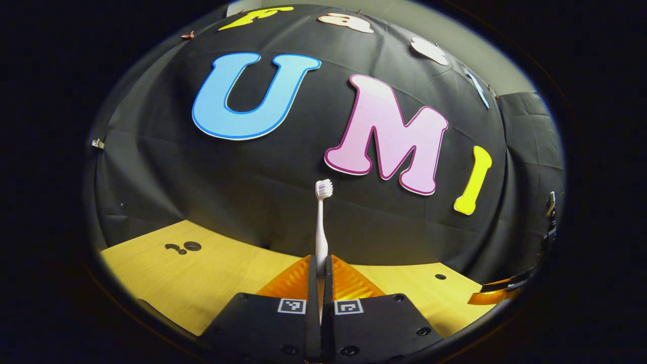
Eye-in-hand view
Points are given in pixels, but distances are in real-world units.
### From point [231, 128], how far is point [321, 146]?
Around 22.9 cm

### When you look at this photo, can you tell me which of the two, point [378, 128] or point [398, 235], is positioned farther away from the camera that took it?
Point [398, 235]

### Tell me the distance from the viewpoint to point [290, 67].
Around 30.5 cm

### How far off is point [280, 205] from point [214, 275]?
Around 26.8 cm

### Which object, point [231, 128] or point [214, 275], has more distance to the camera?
Point [231, 128]

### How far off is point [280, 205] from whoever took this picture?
Around 40.3 cm

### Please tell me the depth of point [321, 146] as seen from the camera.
Around 36.9 cm

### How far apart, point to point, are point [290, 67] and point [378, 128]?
Around 29.1 cm

